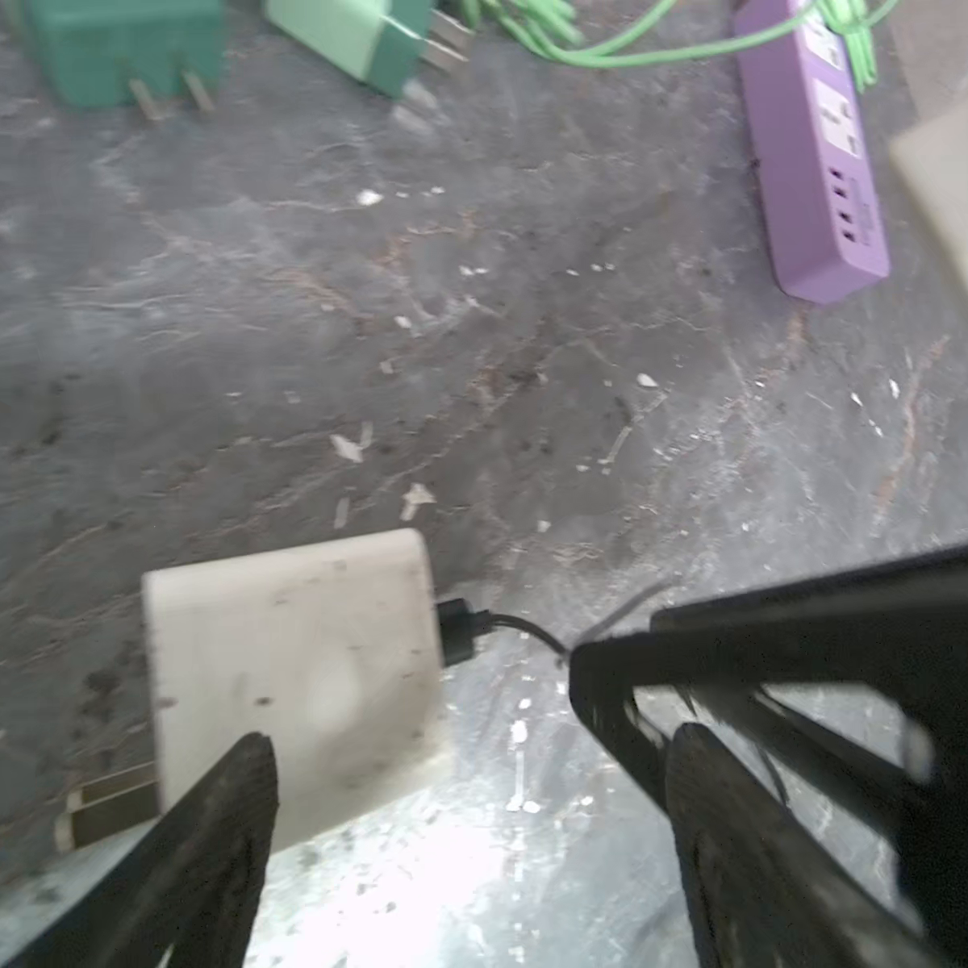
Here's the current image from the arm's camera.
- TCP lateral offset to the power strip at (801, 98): right 16.7 cm
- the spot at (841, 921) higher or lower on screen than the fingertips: lower
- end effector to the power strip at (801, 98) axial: 25.5 cm
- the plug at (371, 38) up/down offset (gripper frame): up 12.0 cm
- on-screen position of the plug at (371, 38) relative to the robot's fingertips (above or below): above
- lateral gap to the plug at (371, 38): left 2.9 cm
